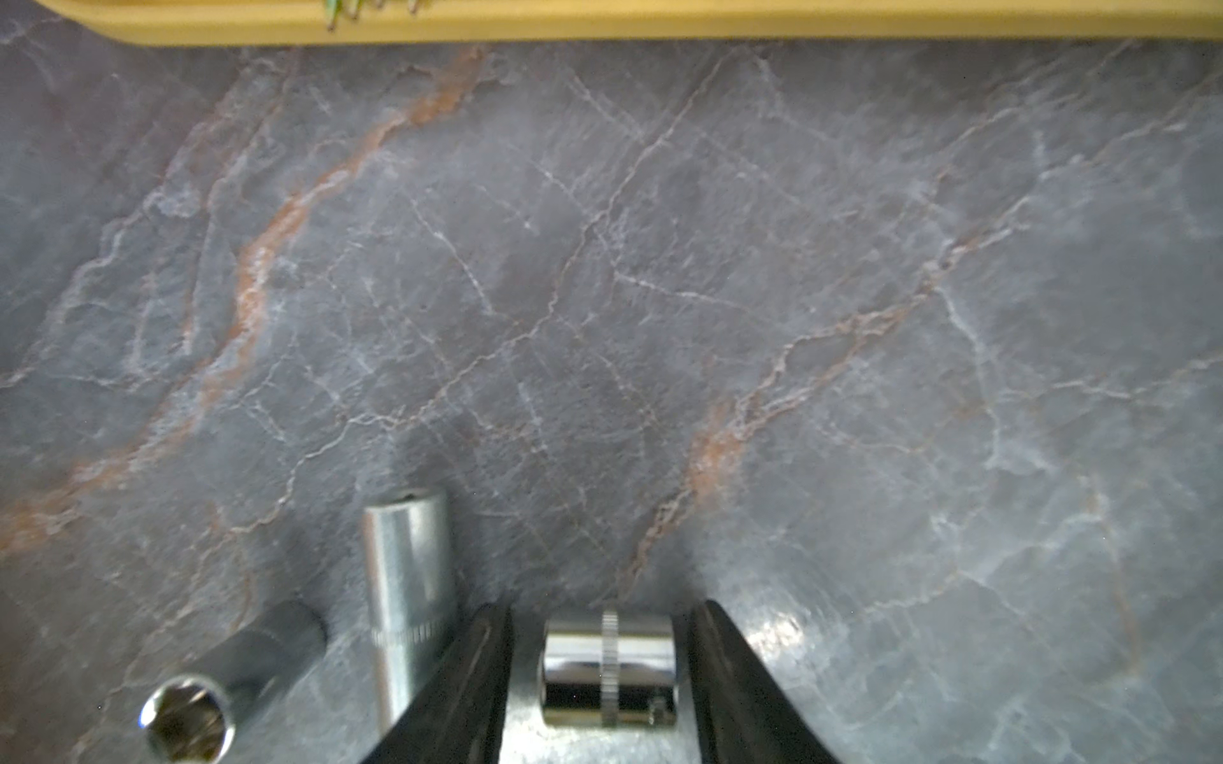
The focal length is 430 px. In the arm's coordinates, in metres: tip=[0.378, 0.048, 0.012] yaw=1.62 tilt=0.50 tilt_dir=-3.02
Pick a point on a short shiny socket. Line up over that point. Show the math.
Short shiny socket: pixel (609, 667)
Going straight down, the gripper lands at: (601, 624)
Error right in the picture ≈ 0.002 m
Error up in the picture ≈ -0.002 m
Picture right, in the arm's axes = (cos(yaw), sin(yaw)) = (cos(1.62), sin(1.62)) = (-0.049, 0.999)
Picture up, in the arm's axes = (-sin(yaw), cos(yaw)) = (-0.999, -0.049)
Move = error right * picture right + error up * picture up = 0.002 * (-0.049, 0.999) + (-0.002) * (-0.999, -0.049) = (0.002, 0.002) m
Goal = tip + move = (0.378, 0.048) + (0.002, 0.002) = (0.380, 0.050) m
Length of the move = sqrt(0.002^2 + 0.002^2) = 0.003 m
Lined up before the move (within 0.02 m)? 0.003 < 0.02, so yes
